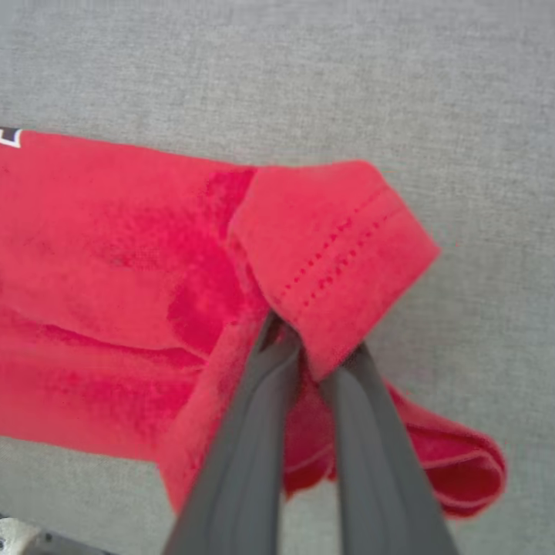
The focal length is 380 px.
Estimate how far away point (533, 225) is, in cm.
14.6
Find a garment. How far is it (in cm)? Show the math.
Pixel: (46, 232)
Edge pixels: (97, 452), (129, 146)
Apparent size = √((129 - 97)² + (452 - 146)²) = 308 px
True size ≈ 13.9 cm
Depth = focal length × true size / apparent size = 380 × 13.9 / 308 = 17.1 cm
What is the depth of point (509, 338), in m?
0.14
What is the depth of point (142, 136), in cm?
16.7
